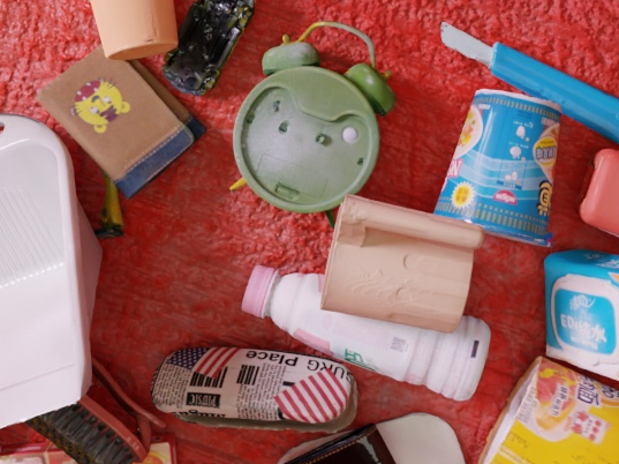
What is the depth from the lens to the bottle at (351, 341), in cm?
85.6
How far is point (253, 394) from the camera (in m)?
0.81
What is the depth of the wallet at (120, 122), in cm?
86.6
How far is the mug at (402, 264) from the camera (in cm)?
79.3
